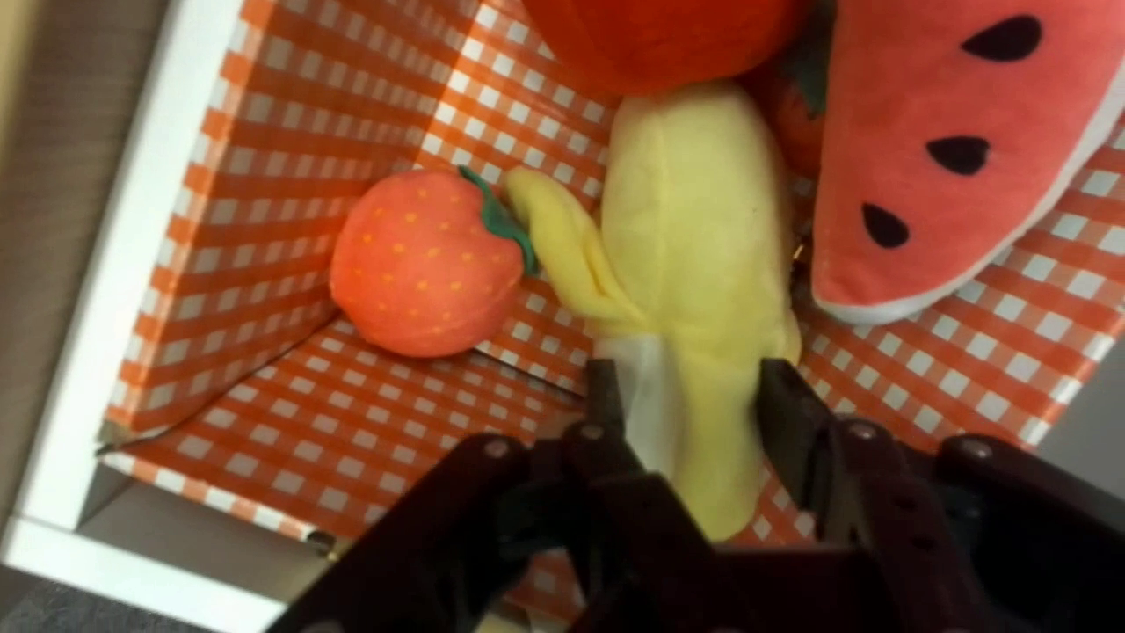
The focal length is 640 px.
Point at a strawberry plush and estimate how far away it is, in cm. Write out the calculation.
Position in the image: (427, 263)
Edge pixels: (353, 323), (503, 205)
Apparent span = √((503 - 353)² + (323 - 205)²) = 191 px
True span ≈ 5.4 cm
Depth = focal length × true span / apparent span = 640 × 5.4 / 191 = 18.1 cm
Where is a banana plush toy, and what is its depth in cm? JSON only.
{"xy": [703, 238], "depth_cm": 16.6}
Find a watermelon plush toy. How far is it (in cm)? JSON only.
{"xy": [950, 177], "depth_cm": 13.2}
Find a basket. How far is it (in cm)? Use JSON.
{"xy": [255, 246], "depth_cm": 13.8}
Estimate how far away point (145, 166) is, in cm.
11.5
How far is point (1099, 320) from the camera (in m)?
0.138
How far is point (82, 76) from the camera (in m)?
0.097
